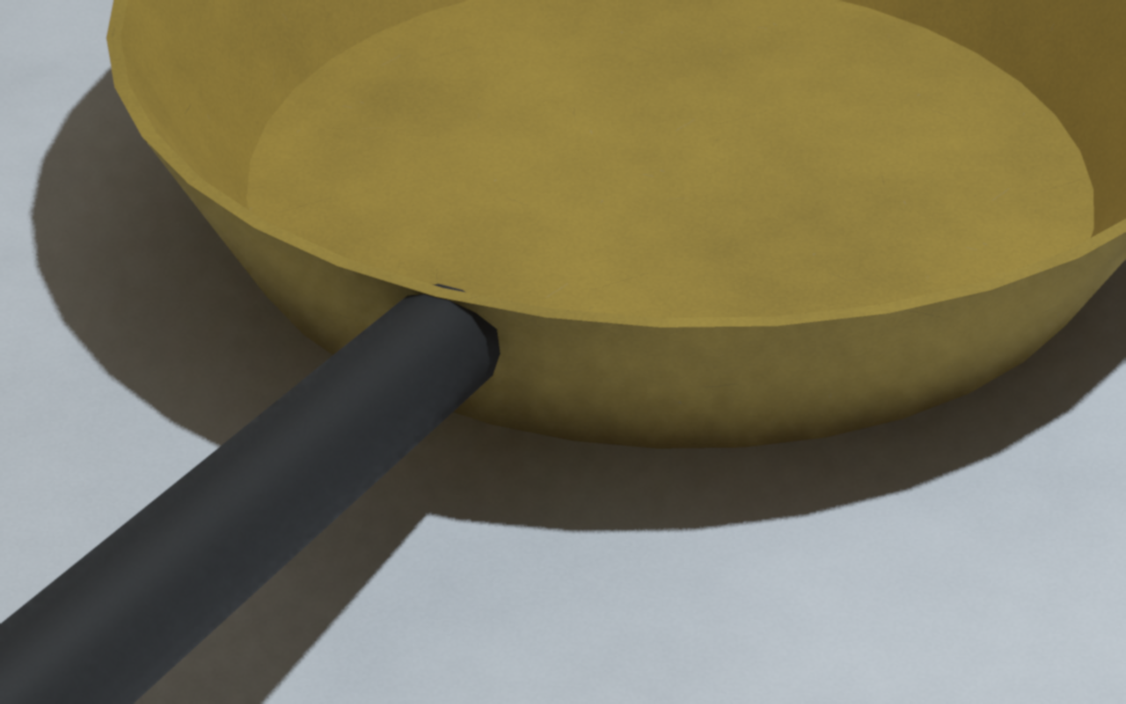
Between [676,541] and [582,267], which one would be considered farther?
[582,267]

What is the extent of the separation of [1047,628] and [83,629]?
0.621ft

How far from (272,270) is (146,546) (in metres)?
0.138

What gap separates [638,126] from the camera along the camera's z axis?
2.181 ft

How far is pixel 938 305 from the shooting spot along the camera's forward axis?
53.5cm

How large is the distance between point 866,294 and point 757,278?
0.076 ft

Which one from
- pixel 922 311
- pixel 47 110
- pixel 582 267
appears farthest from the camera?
pixel 47 110

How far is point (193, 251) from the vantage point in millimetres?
628

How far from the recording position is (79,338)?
1.971ft

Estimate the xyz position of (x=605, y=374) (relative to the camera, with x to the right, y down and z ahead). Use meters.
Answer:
(0.008, 0.004, 0.546)

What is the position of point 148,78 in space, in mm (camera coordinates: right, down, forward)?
(-87, -57, 615)

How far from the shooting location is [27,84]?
27.01 inches

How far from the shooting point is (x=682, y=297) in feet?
1.995

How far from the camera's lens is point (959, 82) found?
2.240 feet

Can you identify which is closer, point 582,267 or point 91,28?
point 582,267

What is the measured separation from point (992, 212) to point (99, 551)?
26.1cm

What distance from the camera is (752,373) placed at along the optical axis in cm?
54.4

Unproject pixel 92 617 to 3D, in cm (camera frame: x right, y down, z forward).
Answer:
(-6.8, 3.8, 42.4)

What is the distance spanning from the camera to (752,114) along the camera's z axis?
2.197ft

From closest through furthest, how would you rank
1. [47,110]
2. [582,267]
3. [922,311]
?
[922,311] < [582,267] < [47,110]

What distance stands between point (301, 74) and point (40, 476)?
0.152 m

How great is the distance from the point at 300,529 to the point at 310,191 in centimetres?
18.1
